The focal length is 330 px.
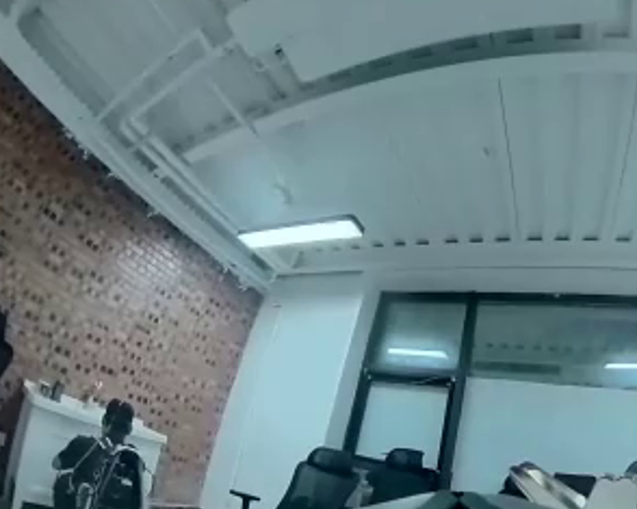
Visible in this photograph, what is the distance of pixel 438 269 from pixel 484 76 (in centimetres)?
169.8

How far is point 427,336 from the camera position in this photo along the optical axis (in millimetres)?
2808

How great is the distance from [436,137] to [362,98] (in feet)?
1.82

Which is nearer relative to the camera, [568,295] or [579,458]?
[579,458]

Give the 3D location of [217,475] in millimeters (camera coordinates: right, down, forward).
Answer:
(-1133, 2033, 2889)

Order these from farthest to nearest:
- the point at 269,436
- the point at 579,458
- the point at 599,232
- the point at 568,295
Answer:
the point at 269,436
the point at 568,295
the point at 599,232
the point at 579,458

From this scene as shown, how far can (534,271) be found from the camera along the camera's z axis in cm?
223.7

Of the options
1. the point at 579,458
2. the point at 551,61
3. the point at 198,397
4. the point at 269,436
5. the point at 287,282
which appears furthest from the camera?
the point at 287,282

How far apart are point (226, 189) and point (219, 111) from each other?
798mm

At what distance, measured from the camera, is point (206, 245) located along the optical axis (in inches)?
133.83

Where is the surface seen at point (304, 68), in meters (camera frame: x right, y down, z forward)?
(-0.115, -0.905, 1.628)

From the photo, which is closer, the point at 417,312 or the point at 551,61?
the point at 551,61

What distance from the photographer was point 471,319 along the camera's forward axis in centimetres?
263.1

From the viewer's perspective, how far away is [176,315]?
3.13m

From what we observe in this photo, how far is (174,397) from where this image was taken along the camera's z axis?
2949 millimetres

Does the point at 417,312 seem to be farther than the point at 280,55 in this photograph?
Yes

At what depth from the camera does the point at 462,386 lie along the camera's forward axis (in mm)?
2315

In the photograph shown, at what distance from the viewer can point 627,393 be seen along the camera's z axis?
1.50m

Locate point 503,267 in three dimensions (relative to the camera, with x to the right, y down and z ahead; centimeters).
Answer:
(146.9, 5.8, 236.8)

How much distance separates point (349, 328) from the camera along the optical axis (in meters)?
2.95

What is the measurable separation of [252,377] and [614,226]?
3547mm

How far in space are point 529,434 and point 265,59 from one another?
3123mm

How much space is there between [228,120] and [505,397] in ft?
9.87
